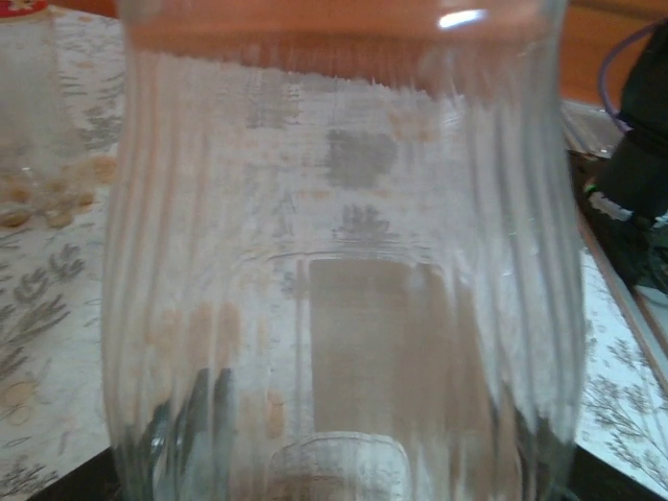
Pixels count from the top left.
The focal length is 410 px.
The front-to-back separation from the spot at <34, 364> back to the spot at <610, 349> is 0.065 m.
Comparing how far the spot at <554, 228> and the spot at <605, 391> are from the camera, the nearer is the spot at <605, 391>.
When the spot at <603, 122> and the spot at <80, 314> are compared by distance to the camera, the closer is the spot at <80, 314>.
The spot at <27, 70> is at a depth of 0.196 m.
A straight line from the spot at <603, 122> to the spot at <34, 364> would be 0.683 m long.
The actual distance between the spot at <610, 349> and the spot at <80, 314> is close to 0.305 m.
